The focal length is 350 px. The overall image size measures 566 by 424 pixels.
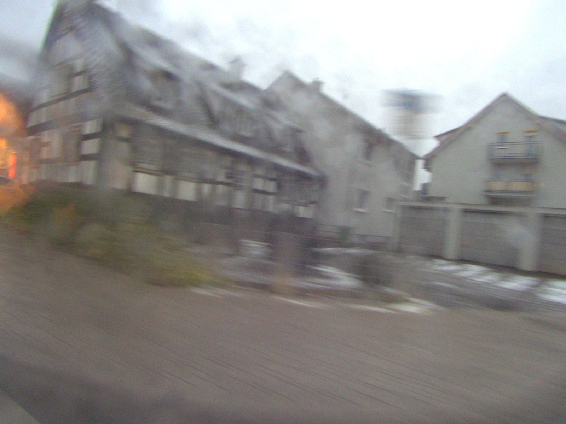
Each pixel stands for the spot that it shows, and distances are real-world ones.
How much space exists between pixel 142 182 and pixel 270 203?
6605 mm

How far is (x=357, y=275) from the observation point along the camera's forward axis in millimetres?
6761

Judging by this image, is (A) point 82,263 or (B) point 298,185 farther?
(B) point 298,185

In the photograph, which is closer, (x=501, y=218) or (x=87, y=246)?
(x=87, y=246)

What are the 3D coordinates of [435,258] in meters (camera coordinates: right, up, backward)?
(7.05, -2.07, -15.63)

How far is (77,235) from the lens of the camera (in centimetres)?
789

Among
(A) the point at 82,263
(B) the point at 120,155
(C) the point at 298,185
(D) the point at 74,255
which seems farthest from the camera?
(C) the point at 298,185

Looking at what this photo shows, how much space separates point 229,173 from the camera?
51.0 feet

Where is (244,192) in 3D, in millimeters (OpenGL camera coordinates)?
(-1751, 856, -16468)

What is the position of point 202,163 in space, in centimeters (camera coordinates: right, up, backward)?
(-322, 188, -1440)

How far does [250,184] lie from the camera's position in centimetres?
1664

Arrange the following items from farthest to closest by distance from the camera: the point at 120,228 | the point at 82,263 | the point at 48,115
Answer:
the point at 48,115 > the point at 82,263 > the point at 120,228

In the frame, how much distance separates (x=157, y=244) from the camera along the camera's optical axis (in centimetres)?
616

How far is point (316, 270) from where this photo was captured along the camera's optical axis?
7.75 m

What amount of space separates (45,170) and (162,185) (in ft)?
18.1

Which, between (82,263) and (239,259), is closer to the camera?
(82,263)

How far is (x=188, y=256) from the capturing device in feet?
19.8

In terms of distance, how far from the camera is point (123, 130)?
12.2 m

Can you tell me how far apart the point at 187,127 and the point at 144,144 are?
187 cm

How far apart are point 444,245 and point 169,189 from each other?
1232 cm

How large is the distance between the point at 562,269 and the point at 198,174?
580 inches

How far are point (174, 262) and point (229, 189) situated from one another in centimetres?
1004

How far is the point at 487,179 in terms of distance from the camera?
2909cm
